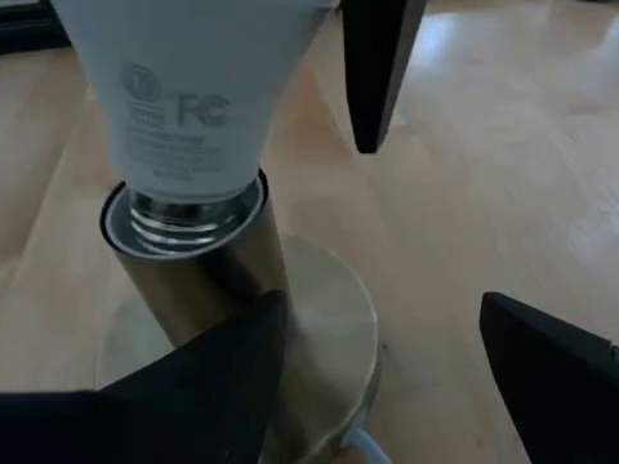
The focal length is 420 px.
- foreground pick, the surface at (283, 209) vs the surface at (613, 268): surface at (613, 268)
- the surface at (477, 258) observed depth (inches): 7.2
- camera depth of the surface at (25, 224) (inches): 9.0
